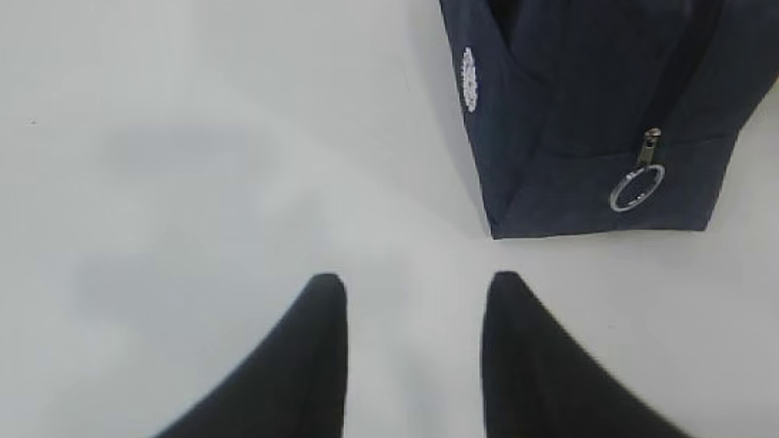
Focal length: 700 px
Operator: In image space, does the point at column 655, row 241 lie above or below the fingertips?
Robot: above
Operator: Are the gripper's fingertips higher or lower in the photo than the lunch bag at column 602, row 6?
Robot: lower
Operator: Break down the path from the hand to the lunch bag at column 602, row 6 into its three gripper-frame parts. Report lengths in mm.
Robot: right: 73 / up: 24 / forward: 167
